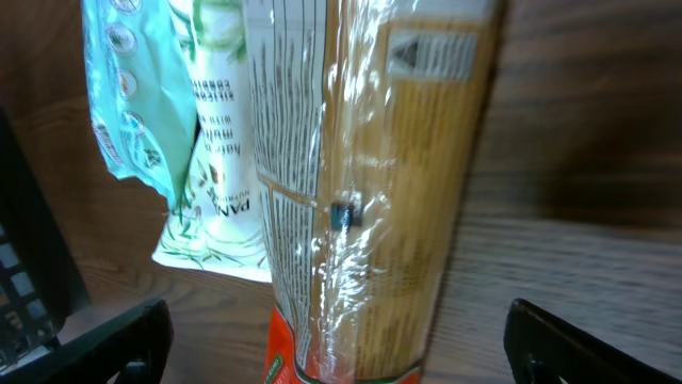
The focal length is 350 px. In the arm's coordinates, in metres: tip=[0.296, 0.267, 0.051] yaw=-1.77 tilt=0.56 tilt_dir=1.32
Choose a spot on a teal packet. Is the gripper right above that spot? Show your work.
Teal packet: pixel (141, 95)
Where the gripper would land: (373, 275)
Error right in the image ≈ -0.119 m
Error up in the image ≈ 0.048 m
Image right, in the arm's axes = (cos(yaw), sin(yaw)) = (cos(-1.77), sin(-1.77)) = (-0.198, -0.980)
Image up, in the arm's axes = (-sin(yaw), cos(yaw)) = (0.980, -0.198)
Move = error right × image right + error up × image up = -0.119 × (-0.198, -0.980) + 0.048 × (0.980, -0.198) = (0.071, 0.107) m
Goal = tip + move = (0.296, 0.267) + (0.071, 0.107) = (0.367, 0.374) m
Distance to move = √(0.071² + 0.107²) = 0.128 m
Lined up (within 0.02 m)? 0.128 ≥ 0.02, so no
